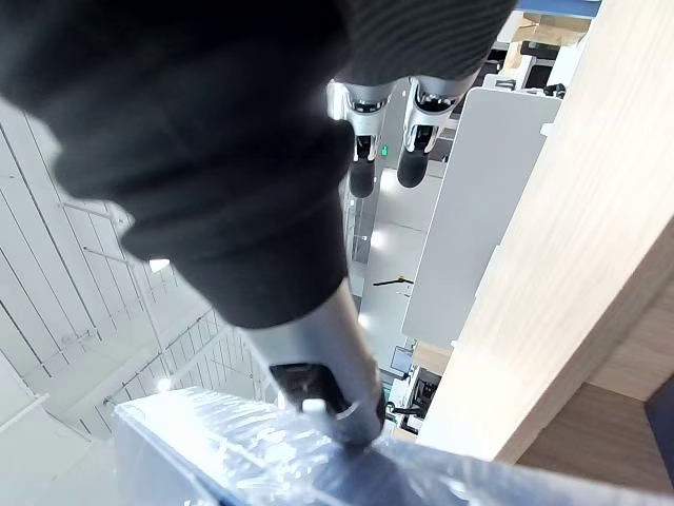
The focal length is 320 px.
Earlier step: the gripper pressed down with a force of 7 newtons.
Operator: What is the distance between the camera and the plastic-wrapped folder @ <264, 452>? (in centimetres) Roughly is fine. Tell me briefly.
Robot: Roughly 10 centimeters from the viewpoint.
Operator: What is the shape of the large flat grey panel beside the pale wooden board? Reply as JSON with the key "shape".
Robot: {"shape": "rectangle"}
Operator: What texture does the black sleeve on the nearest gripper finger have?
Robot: It has thick, ridged folds like a bellows.
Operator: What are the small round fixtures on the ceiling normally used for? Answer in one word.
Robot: Lighting
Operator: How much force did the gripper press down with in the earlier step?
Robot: The gripper pressed down with a force of 7 newtons.
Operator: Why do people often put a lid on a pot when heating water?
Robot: A lid keeps the heat in, so the water boils faster.
